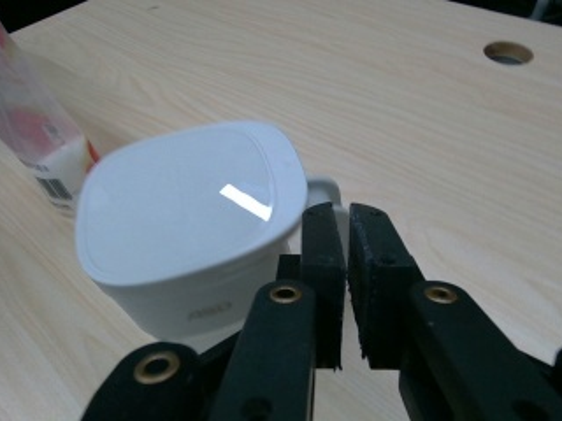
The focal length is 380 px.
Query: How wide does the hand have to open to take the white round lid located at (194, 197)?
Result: 8.6 cm
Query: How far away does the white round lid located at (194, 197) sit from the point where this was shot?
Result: 14.6 cm
